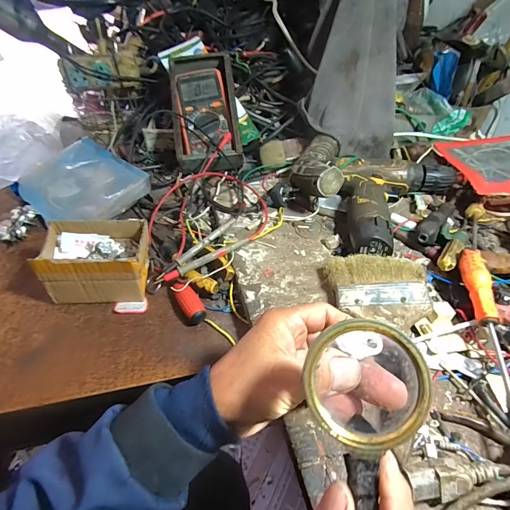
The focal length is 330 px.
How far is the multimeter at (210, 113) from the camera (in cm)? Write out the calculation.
Endpoints: (196, 55), (211, 170)
Physical size: about 19.9 cm
Size in pixels = sqrt((211 - 196)^2 + (170 - 55)^2) = 116 px
Distance from the camera = focal length * physical size / size in pixels = 330 * 19.9 / 116 = 56.6 cm
